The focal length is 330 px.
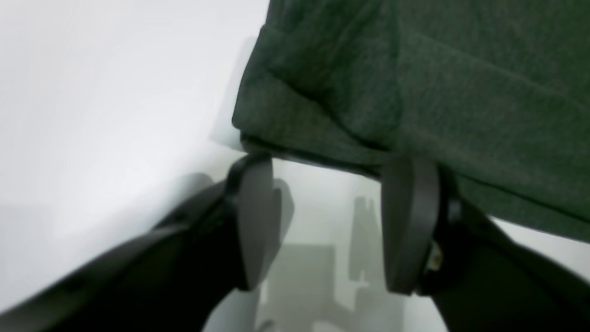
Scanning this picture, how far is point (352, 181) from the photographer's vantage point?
18.9 centimetres

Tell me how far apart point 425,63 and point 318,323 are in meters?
0.17

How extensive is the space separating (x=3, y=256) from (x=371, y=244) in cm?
17.8

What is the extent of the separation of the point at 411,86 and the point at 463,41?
0.05m

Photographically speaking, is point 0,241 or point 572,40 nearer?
point 0,241

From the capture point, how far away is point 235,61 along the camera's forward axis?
6.47 inches

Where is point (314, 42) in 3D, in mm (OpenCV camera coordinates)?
(10, -57, 155)

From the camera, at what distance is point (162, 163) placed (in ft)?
0.54

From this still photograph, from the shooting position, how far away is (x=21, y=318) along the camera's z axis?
0.05 m

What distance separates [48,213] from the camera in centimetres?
15.7

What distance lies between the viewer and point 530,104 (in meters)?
0.20

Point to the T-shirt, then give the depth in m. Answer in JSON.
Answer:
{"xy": [486, 79], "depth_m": 0.195}

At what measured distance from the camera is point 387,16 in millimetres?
156

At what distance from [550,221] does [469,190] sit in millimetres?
80

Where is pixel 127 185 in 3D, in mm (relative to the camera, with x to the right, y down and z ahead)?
(-76, 10, 163)

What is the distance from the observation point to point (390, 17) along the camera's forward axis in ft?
0.52
